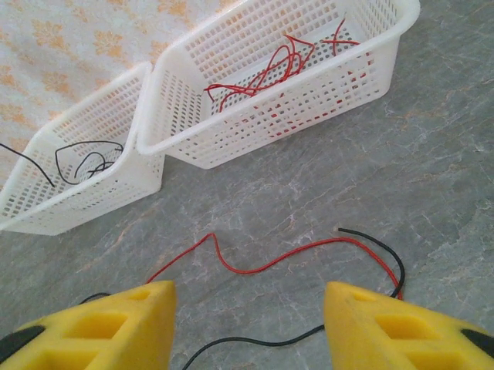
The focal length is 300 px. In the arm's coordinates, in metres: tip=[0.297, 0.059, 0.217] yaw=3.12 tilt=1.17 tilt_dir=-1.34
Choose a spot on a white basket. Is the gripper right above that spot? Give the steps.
White basket: pixel (133, 171)
Going straight down, the gripper lands at: (382, 363)
Error right in the picture ≈ -0.261 m
Error up in the picture ≈ 0.240 m
Picture right, in the arm's axes = (cos(yaw), sin(yaw)) = (cos(3.12), sin(3.12)) = (-1.000, 0.022)
Picture up, in the arm's axes = (-sin(yaw), cos(yaw)) = (-0.022, -1.000)
Move = error right × picture right + error up × picture up = -0.261 × (-1.000, 0.022) + 0.240 × (-0.022, -1.000) = (0.256, -0.246) m
New position = tip + move = (0.297, 0.059) + (0.256, -0.246) = (0.553, -0.187) m
Distance to move = √(0.256² + (-0.246)²) = 0.355 m
Lined up (within 0.02 m)? 0.355 ≥ 0.02, so no
